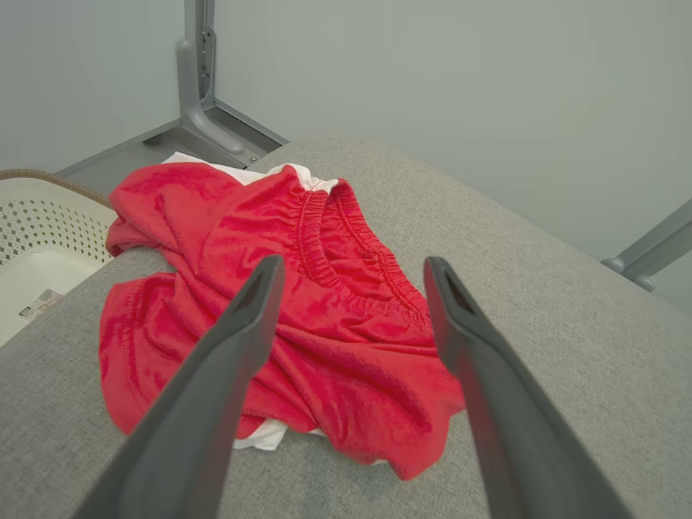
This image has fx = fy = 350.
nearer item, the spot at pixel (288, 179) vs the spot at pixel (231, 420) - The spot at pixel (231, 420)
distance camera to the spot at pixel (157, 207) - 0.26 metres
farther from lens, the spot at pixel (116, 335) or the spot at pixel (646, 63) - The spot at pixel (646, 63)
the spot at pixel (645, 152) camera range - 0.54 metres
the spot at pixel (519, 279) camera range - 0.32 metres
